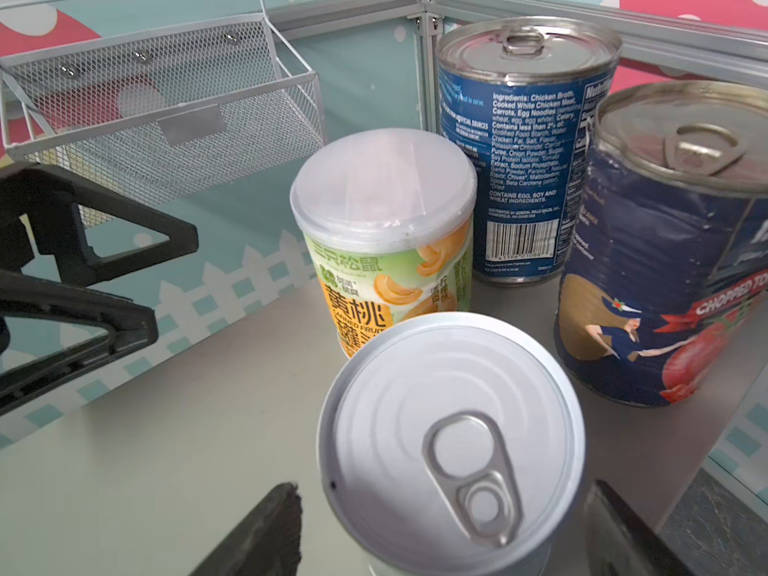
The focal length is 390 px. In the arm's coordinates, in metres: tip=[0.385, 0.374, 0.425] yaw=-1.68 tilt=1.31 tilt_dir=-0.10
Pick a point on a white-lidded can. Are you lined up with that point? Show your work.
White-lidded can: pixel (449, 437)
Where the gripper would land, going straight down: (437, 510)
Offset right in the picture ≈ 0.004 m
Offset up in the picture ≈ 0.010 m
Picture right, in the arm's axes = (cos(yaw), sin(yaw)) = (cos(-1.68), sin(-1.68)) = (-0.109, -0.994)
Picture up, in the arm's axes = (-sin(yaw), cos(yaw)) = (0.994, -0.109)
Move = offset right * picture right + offset up * picture up = 0.004 * (-0.109, -0.994) + 0.010 * (0.994, -0.109) = (0.010, -0.005) m
Goal = tip + move = (0.385, 0.374) + (0.010, -0.005) = (0.395, 0.369) m
Distance to move = sqrt(0.010^2 + (-0.005)^2) = 0.011 m
Lined up (within 0.02 m)? 0.011 < 0.02, so yes
